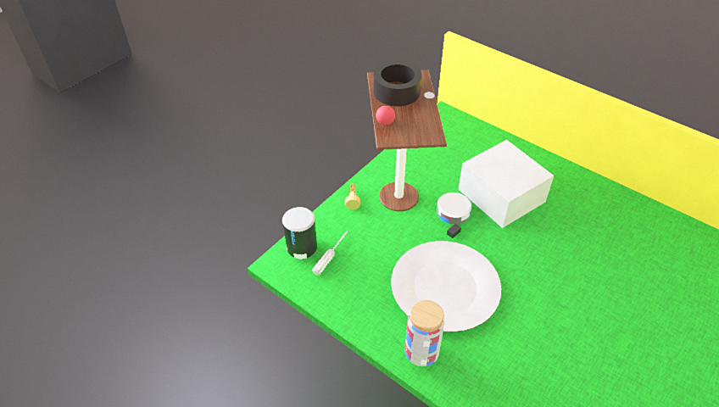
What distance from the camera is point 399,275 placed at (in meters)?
1.404

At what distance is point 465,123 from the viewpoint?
70.55 inches

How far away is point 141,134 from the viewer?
278.0 centimetres

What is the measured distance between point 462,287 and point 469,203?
0.780 feet

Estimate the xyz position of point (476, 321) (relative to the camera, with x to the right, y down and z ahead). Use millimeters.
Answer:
(252, 255, 1317)

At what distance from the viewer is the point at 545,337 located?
51.44 inches

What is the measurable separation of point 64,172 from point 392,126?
1859mm

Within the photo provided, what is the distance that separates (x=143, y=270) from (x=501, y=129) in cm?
138.4

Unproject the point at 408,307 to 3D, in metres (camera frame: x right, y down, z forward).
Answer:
(0.107, 0.229, 1.345)

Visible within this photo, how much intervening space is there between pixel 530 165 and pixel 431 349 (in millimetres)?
575

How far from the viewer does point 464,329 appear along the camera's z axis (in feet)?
4.276

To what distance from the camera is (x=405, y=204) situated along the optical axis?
5.123 ft

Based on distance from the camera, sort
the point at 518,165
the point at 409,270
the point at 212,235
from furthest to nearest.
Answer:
the point at 212,235 → the point at 518,165 → the point at 409,270

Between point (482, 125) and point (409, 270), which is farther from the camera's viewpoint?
point (482, 125)

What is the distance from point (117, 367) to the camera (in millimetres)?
1991

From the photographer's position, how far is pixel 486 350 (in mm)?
1287

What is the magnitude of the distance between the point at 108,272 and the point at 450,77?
1.426m

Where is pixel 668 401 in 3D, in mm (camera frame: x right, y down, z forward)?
(612, 392, 1208)

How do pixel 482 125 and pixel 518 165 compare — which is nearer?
pixel 518 165

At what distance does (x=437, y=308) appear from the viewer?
1184 millimetres

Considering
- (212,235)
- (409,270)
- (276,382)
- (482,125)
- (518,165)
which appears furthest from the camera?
(212,235)

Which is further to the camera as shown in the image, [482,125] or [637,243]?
[482,125]

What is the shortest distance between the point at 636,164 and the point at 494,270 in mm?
491
